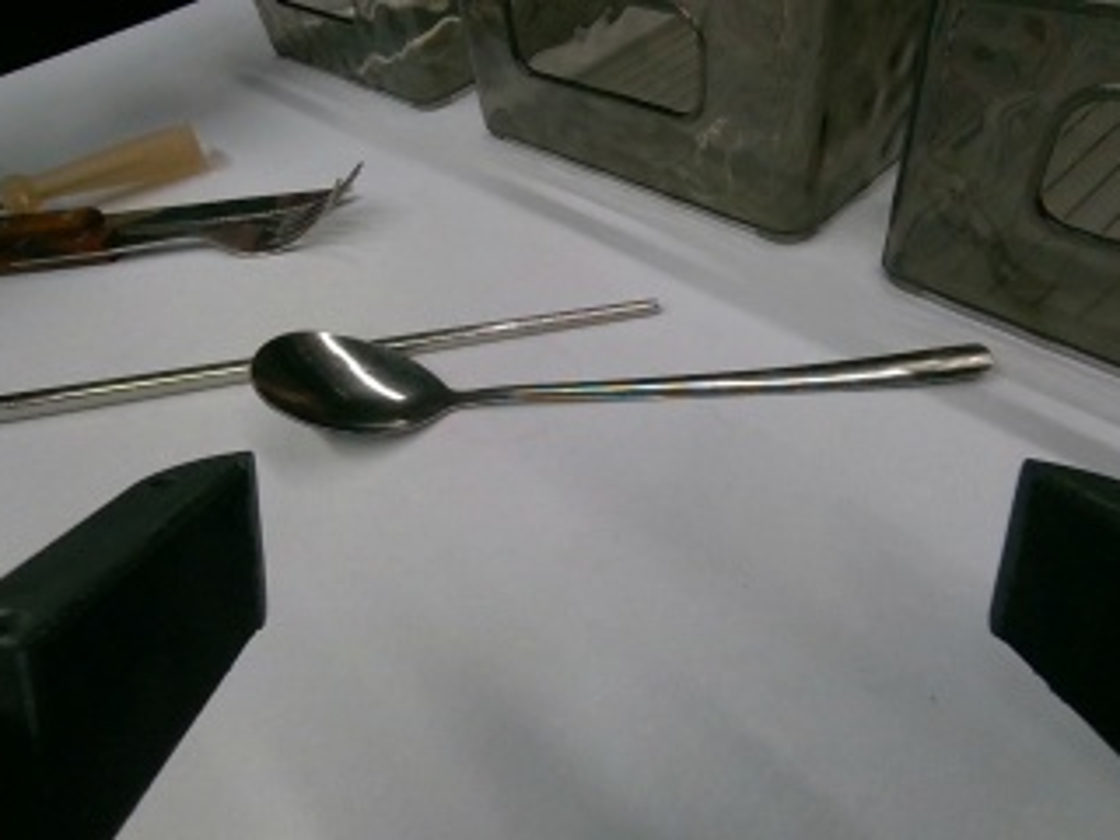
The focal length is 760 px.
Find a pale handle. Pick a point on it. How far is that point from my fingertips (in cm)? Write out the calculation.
Where the fingertips would meet: pixel (608, 465), depth ≈ 11.2 cm
Pale handle: pixel (159, 155), depth ≈ 32.2 cm
Ahead = object depth - fingertip depth = 32.2 - 11.2 = 21.0 cm
Right of the fingertips ≈ -17.4 cm
Down from the fingertips ≈ -11.9 cm
Straight-line distance = √(ahead² + right² + down²) = √(21.0² + (-17.4)² + (-11.9)²) = 29.8 cm
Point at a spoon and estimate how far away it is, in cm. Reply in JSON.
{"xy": [334, 379], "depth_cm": 19.6}
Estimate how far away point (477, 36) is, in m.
0.274
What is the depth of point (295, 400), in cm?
19.1
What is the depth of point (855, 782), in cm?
12.5
